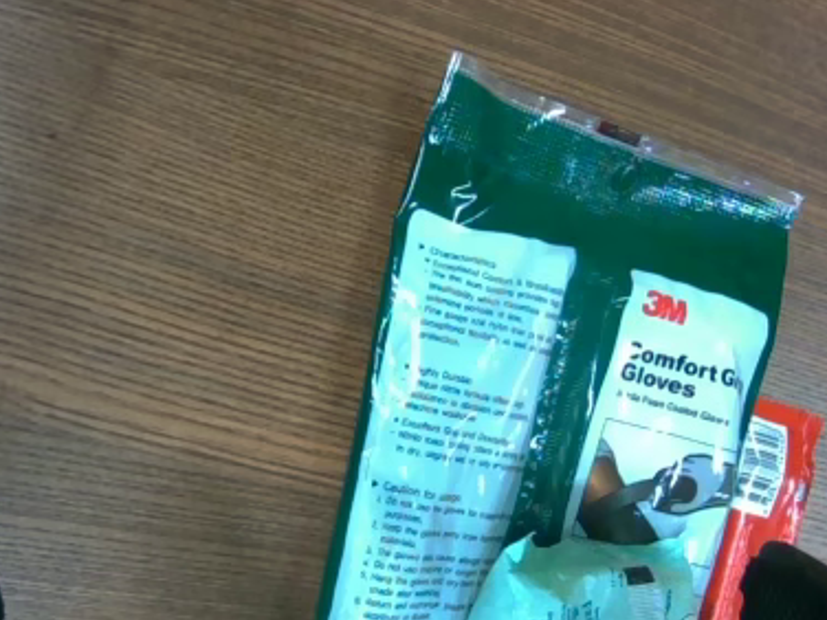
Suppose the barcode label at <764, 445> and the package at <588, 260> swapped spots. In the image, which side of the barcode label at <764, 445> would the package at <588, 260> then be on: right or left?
Right
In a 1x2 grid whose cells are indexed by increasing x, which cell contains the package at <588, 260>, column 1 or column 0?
Column 1
